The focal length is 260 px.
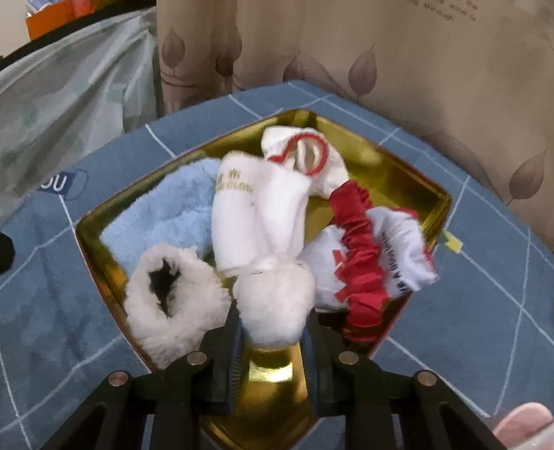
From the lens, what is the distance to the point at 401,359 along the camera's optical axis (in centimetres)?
14.5

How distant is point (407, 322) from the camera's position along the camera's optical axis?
0.534ft

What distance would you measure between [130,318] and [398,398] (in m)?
0.103

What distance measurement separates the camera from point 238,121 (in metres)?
0.303

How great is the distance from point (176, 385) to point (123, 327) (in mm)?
57

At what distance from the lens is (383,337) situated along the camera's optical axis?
10.8 cm

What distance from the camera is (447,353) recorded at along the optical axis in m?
0.146

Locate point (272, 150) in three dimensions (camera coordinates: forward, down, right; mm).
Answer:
(219, -64, -4)

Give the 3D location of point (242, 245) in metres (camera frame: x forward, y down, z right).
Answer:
(0.139, 0.011, -0.018)

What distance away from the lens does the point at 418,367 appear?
0.141 m

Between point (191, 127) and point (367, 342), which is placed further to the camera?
point (191, 127)

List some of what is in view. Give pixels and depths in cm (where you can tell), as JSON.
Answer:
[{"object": "spoon", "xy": [530, 441]}, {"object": "white fluffy bootie", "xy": [174, 305], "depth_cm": 10.5}, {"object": "red scrunchie", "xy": [363, 266], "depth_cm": 13.9}, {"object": "blue towel", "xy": [162, 224], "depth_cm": 15.9}]

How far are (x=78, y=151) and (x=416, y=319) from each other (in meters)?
0.736

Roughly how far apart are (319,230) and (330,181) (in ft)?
0.138

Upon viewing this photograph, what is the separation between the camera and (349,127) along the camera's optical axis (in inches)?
12.83

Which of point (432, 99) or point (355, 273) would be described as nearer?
point (355, 273)

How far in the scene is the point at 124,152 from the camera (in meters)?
0.246
